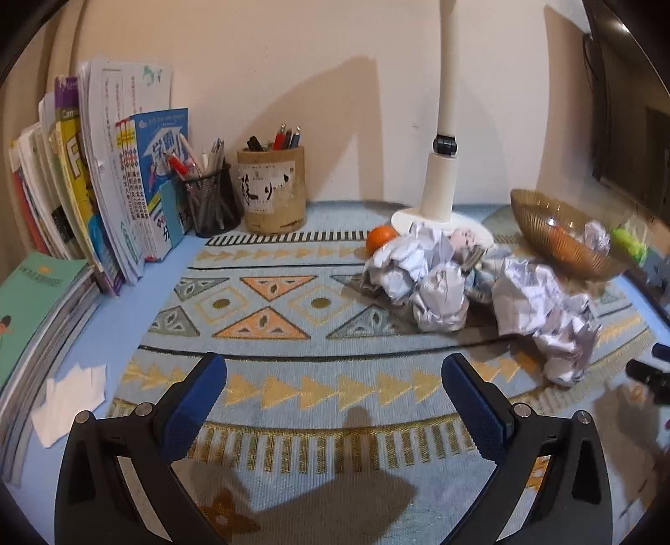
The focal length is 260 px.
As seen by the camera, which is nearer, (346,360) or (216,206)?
(346,360)

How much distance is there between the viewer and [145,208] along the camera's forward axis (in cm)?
25.6

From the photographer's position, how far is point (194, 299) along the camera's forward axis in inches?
9.52

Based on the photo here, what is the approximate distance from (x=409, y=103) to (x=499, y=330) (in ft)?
1.148

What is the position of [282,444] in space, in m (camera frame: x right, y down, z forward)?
(-0.030, 0.100, 0.132)

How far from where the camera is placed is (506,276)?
0.155 metres

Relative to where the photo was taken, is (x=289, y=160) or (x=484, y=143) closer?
(x=289, y=160)

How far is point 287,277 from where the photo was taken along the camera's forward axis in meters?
0.272

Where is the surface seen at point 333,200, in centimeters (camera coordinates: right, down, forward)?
(0.3, -13.4, 41.9)

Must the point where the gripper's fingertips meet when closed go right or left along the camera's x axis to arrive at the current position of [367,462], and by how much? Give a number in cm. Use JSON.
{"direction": "right", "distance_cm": 2.0}

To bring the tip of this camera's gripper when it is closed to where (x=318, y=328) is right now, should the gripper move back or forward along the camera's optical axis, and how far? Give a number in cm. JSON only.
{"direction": "forward", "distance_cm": 8.2}

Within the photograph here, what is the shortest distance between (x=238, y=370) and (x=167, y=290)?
0.154 m

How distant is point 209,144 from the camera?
34.5 cm

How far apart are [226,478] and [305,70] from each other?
0.465 m

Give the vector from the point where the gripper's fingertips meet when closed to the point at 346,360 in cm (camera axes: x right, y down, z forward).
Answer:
(1.1, 2.5, 5.5)

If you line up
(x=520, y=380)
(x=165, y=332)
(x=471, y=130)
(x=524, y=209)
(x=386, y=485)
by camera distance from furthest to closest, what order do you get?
(x=471, y=130) → (x=524, y=209) → (x=165, y=332) → (x=520, y=380) → (x=386, y=485)

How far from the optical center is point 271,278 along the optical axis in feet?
0.893

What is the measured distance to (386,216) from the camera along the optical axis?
40.6 cm

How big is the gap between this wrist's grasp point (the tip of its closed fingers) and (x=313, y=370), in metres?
0.059

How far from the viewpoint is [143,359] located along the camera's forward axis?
0.174 meters

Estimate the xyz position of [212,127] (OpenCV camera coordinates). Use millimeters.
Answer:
(-193, -247, 330)

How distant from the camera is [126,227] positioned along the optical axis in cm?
23.9

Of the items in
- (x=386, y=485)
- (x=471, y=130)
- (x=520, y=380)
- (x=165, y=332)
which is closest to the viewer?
(x=386, y=485)

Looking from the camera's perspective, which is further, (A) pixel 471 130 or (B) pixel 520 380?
(A) pixel 471 130

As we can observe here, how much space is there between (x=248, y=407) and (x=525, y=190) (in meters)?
0.556

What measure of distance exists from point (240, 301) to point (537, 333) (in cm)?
27.1

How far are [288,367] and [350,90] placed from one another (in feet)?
1.236
